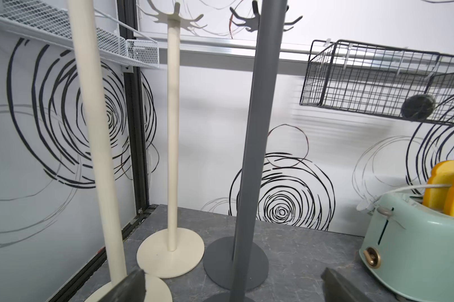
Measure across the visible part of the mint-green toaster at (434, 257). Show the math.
Actual span ≈ 15.2 cm
Edge pixels: (421, 301), (448, 216)
Apparent span = √((448 - 421)² + (301 - 216)²) = 89 px
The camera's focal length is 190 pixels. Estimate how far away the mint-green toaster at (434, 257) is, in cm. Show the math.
Depth = focal length · actual span / apparent span = 190 · 15.2 / 89 = 32.4 cm
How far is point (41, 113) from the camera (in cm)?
30.1
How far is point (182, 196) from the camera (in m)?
0.60
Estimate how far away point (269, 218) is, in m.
0.59
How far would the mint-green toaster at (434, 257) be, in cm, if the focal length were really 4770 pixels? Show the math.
Depth = focal length · actual span / apparent span = 4770 · 15.2 / 89 = 814.7 cm
